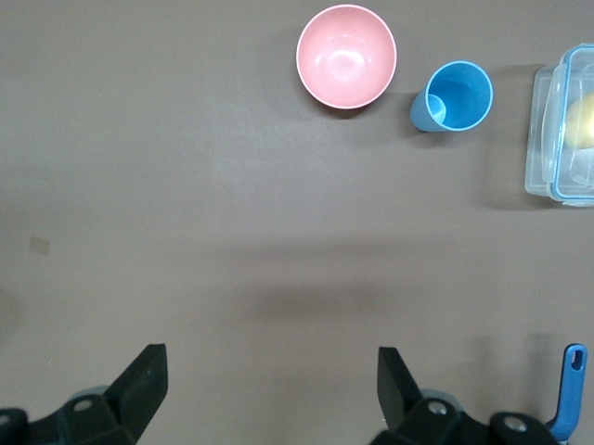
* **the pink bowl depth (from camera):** 51.8 centimetres
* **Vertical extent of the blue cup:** 10.5 centimetres
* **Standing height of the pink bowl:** 5.2 centimetres
